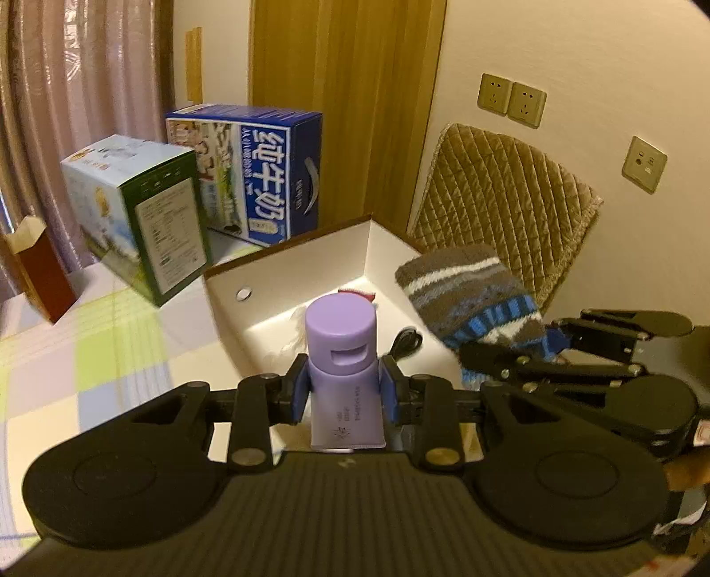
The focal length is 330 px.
### how far the green-and-white carton near <142, 213> from the checked tablecloth near <89, 355>
Roughly is fine.
22 cm

### In three-dimensional space, how far apart are the blue milk carton case near <262, 173> and pixel <120, 300>? Roughly is fine.
30 cm

### Looking at this photo, is the green-and-white carton near <142, 213> farther from the camera than the purple tube near <342, 351>? (yes/no)
yes

### Camera distance of pixel <442, 232>? Roughly is fine.
83 cm

### Estimate the distance from the camera to the checked tablecloth near <89, 355>. Roughly is fine.
35 cm

### Please compute the straight-line distance between the purple tube near <342, 351> and the open white box near <311, 262>. Roughly is fine.
31 cm

